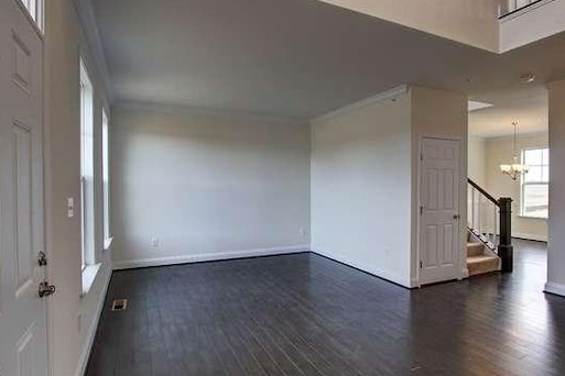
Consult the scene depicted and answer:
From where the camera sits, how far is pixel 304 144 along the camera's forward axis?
22.8ft

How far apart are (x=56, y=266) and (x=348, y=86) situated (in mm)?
3850

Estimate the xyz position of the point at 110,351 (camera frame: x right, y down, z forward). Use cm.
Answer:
(-136, 130, 288)

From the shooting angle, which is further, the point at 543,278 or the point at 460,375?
the point at 543,278

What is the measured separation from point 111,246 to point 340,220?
3.62 meters

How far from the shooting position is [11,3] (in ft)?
4.13

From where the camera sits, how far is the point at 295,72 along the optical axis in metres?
4.08

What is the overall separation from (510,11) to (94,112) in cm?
419

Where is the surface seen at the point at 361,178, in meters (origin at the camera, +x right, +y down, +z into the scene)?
(1.24, -0.15, 5.50)

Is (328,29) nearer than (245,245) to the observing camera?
Yes

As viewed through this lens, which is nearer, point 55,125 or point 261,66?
point 55,125

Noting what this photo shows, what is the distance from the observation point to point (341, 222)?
6.00m

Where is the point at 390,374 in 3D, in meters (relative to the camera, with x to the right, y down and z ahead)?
(0.76, 1.32, 2.48)

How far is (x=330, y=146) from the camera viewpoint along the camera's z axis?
6.34 meters

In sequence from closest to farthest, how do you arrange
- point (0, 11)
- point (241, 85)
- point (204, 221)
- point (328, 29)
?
point (0, 11), point (328, 29), point (241, 85), point (204, 221)

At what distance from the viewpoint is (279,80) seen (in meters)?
4.44

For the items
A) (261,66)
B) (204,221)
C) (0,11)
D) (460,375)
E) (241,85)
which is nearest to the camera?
(0,11)

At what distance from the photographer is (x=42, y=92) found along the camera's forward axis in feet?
5.34

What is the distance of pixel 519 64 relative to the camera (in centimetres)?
372

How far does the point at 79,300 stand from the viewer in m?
2.48

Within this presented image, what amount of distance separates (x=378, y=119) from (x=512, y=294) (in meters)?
2.86

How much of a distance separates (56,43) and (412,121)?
3.87 m

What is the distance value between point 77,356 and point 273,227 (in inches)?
177
